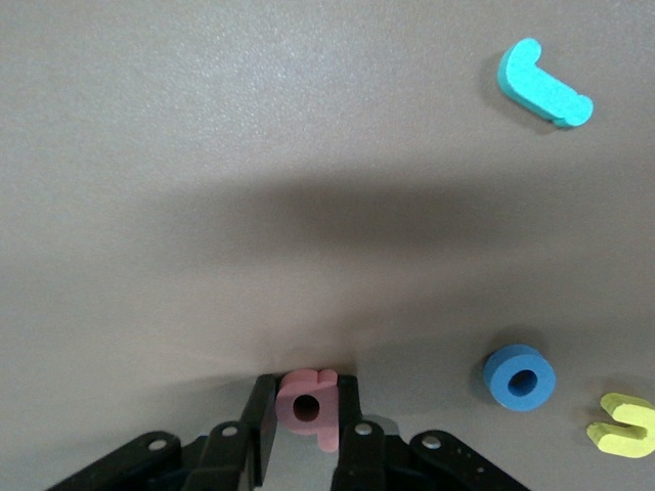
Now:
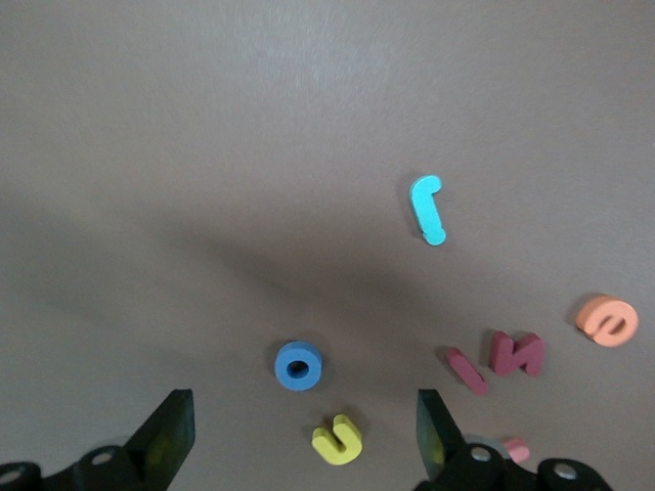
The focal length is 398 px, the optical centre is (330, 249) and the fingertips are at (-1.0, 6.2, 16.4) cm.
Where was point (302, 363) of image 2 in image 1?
[524, 373]
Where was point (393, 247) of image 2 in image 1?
[528, 165]
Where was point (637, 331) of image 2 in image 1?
out of view
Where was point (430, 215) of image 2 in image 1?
[552, 91]
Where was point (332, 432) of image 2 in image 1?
[613, 421]
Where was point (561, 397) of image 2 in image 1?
out of view
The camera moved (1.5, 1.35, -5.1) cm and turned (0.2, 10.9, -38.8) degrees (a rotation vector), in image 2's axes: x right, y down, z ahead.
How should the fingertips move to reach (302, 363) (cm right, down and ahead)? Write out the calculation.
In image 1: (524, 373)
Lens distortion: small
Corrected for the turn = (524, 373) rotated by (-0.2, -10.9, 38.8) degrees = (331, 435)
Shift in y = 435 − 363 = 72 px
Pixels from centre = 435 − 249 = 186 px
Depth = (focal length × move down − pixels from centre × move ahead) ÷ shift = (398 × 1.35 − 186 × (-5.1)) ÷ 72 = (537.3 − (-948.6)) ÷ 72 = 1485.9 ÷ 72 = 20.6 cm
Right of the camera = (x − centre x) × depth ÷ focal length = (302 − 330) × 20.6 ÷ 398 = -1.4 cm
Down from the camera = (y − centre y) × depth ÷ focal length = (363 − 249) × 20.6 ÷ 398 = 5.9 cm
From the fingertips = (right, down, depth) − fingertips = (-1.4, 5.9, 20.6) − (-1.0, 6.2, 16.4) = (-0.4, -0.3, 4.2) cm
Would the fingertips close on that exact spot? no
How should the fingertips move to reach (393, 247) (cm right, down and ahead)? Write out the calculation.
In image 1: (528, 165)
Lens distortion: small
Corrected for the turn = (528, 165) rotated by (-0.2, -10.9, 38.8) degrees = (453, 281)
Shift in x = 453 − 393 = 60 px
Pixels from centre = 453 − 330 = 123 px
Depth = (focal length × move right − pixels from centre × move ahead) ÷ shift = (398 × 1.5 − 123 × (-5.1)) ÷ 60 = (597 − (-627.3)) ÷ 60 = 1224.3 ÷ 60 = 20.4 cm
Right of the camera = (x − centre x) × depth ÷ focal length = (393 − 330) × 20.4 ÷ 398 = 3.2 cm
Down from the camera = (y − centre y) × depth ÷ focal length = (247 − 249) × 20.4 ÷ 398 = -0.1 cm
From the fingertips = (right, down, depth) − fingertips = (3.2, -0.1, 20.4) − (-1.0, 6.2, 16.4) = (4.2, -6.3, 4.0) cm
Would the fingertips close on that exact spot? no
